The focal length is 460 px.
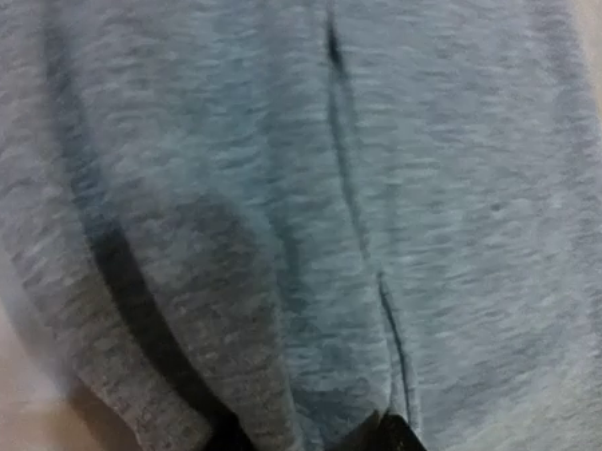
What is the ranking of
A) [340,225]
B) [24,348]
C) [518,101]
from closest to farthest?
[24,348] → [340,225] → [518,101]

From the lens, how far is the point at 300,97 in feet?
0.34

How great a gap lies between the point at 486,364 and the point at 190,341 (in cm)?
8.4

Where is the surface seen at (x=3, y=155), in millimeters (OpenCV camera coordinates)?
(-63, -14, 81)

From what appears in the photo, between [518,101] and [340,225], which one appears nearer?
[340,225]

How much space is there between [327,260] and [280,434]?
4.0cm

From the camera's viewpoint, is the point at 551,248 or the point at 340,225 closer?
the point at 340,225

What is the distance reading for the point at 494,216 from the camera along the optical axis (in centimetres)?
12.2

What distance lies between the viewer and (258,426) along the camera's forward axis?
9.0cm

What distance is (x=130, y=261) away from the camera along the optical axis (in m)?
0.09

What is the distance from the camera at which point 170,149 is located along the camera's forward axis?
0.09 meters

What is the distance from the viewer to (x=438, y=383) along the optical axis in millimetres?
116

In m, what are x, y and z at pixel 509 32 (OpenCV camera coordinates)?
(0.067, -0.062, 0.127)

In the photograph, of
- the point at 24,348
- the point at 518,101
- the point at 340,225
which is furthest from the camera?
the point at 518,101

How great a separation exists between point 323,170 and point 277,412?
2.16 inches

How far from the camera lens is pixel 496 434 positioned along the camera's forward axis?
0.12 metres

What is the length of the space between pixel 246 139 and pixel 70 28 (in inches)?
1.90

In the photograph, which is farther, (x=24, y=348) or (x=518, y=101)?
(x=518, y=101)

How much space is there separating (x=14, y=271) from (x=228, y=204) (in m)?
0.05

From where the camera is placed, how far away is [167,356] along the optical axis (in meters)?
0.09

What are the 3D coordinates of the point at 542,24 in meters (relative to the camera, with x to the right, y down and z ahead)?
(0.084, -0.069, 0.132)

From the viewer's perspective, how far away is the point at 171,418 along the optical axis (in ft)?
0.29

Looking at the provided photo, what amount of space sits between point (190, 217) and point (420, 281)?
0.06 m
